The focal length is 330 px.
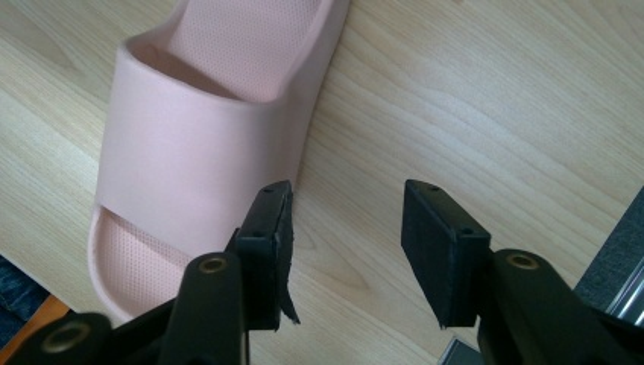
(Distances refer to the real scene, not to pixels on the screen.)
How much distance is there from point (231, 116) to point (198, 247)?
0.198 ft

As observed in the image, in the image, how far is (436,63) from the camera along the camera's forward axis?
0.21 meters

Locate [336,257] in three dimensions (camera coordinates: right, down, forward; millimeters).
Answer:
(9, 46, 202)

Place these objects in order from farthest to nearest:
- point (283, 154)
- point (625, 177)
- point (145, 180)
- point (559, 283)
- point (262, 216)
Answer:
point (625, 177), point (283, 154), point (145, 180), point (262, 216), point (559, 283)

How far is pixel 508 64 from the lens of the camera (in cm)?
20.6

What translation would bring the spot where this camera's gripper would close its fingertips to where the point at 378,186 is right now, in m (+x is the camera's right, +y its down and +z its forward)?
(0.027, -0.004, 0.091)

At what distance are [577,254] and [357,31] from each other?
193 millimetres

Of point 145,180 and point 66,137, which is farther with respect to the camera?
point 66,137

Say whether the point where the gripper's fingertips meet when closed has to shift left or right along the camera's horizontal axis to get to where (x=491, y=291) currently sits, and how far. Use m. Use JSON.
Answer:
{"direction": "right", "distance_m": 0.026}

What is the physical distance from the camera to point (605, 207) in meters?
0.20

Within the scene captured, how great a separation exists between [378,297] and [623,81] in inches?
7.95

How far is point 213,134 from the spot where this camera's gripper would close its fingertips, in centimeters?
6.0

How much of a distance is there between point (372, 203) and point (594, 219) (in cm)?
13.5

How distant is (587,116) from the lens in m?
0.20

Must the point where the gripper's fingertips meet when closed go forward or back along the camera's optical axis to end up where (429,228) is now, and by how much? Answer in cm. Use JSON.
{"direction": "back", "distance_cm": 2.9}

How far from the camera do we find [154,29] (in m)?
0.17

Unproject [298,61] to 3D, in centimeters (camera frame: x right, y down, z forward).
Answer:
(-1.2, -6.5, 17.8)

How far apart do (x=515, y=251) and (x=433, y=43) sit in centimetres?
17.3

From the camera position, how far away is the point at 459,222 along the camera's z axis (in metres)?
0.08

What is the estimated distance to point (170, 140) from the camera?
13.2cm

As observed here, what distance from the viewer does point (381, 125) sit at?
0.21 m

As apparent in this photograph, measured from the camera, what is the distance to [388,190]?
203 millimetres

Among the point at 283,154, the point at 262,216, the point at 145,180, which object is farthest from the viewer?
the point at 283,154

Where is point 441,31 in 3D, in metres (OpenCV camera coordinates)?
(0.076, -0.096, 0.208)

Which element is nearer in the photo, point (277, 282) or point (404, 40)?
point (277, 282)

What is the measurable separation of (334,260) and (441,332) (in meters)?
0.08
